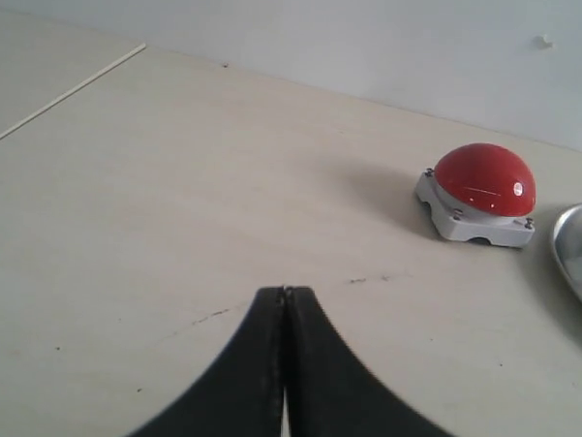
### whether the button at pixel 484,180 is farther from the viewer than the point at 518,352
Yes.

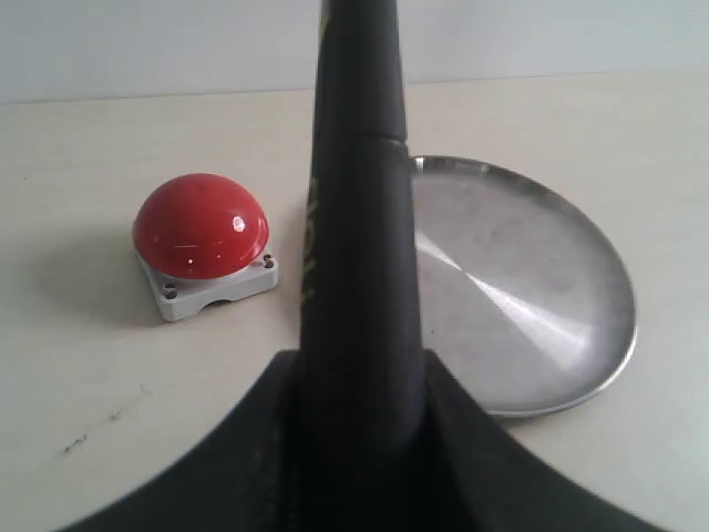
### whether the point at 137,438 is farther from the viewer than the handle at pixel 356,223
Yes.

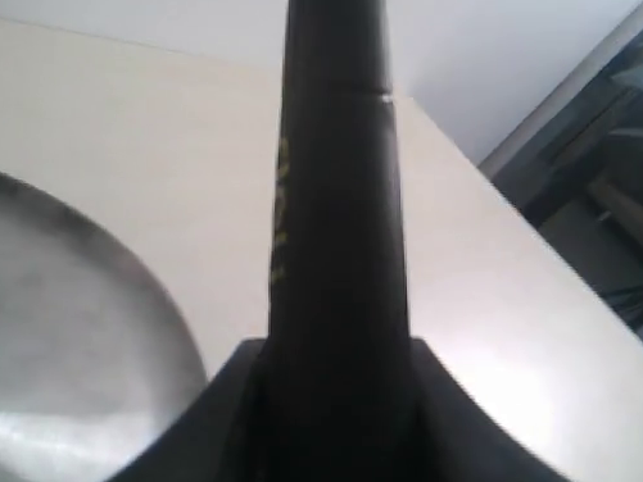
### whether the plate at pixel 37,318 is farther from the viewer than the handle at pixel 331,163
Yes.

